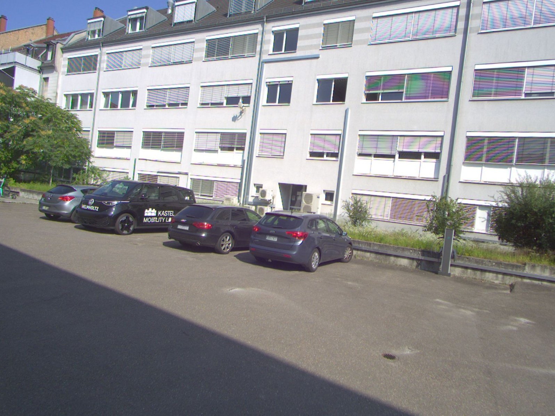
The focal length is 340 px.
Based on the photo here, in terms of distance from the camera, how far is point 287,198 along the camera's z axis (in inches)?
858

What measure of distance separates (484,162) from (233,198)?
1376cm

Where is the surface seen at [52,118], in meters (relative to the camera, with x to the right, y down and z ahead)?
(-16.31, -6.25, 26.04)

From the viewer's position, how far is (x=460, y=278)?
10508 mm

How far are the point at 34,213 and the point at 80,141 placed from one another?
40.1 feet

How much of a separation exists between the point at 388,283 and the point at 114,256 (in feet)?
21.4

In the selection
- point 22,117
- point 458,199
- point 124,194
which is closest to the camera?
point 124,194

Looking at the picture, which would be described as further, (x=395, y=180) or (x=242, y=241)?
(x=395, y=180)

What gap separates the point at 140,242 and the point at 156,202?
2435 mm

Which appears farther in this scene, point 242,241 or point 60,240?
point 242,241

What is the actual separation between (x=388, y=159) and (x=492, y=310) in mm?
11852

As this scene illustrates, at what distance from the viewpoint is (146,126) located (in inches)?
1038

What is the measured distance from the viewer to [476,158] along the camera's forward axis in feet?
51.2

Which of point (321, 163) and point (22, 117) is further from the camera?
point (22, 117)

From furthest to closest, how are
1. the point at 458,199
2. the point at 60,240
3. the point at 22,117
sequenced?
the point at 22,117, the point at 458,199, the point at 60,240

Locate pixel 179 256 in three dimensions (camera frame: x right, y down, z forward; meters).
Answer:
(-2.59, 1.23, 9.21)

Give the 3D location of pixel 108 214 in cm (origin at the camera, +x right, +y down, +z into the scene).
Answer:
(-558, 21, 1165)

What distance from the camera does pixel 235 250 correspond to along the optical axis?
1144cm

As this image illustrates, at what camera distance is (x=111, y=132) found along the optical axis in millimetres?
30638

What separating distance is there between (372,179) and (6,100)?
25382mm

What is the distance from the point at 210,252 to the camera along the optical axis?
10446 mm

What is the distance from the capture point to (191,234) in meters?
9.79

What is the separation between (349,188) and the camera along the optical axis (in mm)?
18403
